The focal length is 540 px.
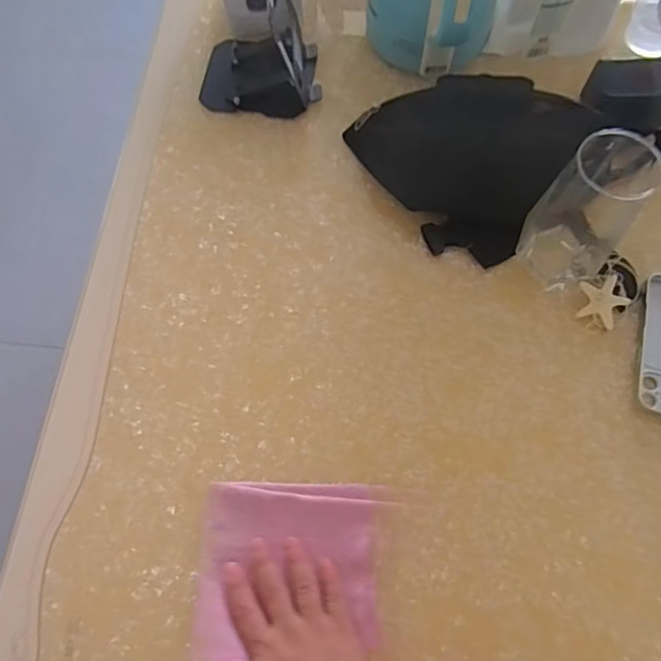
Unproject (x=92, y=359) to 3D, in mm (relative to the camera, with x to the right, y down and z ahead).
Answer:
(-245, 30, 554)

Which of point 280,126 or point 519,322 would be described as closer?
point 519,322

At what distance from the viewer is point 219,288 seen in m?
0.592

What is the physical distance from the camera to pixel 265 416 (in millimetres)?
523

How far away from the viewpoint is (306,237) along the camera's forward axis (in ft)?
2.038

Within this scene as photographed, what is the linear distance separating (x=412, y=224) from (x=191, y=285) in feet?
0.838

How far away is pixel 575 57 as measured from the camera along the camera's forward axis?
2.450ft

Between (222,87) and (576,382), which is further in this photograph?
(222,87)

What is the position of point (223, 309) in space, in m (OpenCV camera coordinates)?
(-0.114, -0.021, 0.580)

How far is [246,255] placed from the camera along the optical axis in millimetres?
610

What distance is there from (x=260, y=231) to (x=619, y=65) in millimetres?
468

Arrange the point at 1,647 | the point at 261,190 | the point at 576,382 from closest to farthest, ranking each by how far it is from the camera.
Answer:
the point at 1,647 → the point at 576,382 → the point at 261,190

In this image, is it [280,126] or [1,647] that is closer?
[1,647]

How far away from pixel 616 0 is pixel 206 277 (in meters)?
0.604

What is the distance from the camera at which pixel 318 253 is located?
2.005 feet

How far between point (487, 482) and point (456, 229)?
278 millimetres

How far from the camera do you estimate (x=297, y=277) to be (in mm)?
597

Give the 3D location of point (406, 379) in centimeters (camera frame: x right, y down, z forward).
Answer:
(7.6, 5.0, 53.8)

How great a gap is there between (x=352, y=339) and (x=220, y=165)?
0.285m

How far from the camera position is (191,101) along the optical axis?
2.393 feet

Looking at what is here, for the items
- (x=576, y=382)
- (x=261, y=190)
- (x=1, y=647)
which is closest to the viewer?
(x=1, y=647)

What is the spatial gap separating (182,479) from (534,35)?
66.4 cm

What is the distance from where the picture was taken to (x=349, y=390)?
1.751ft
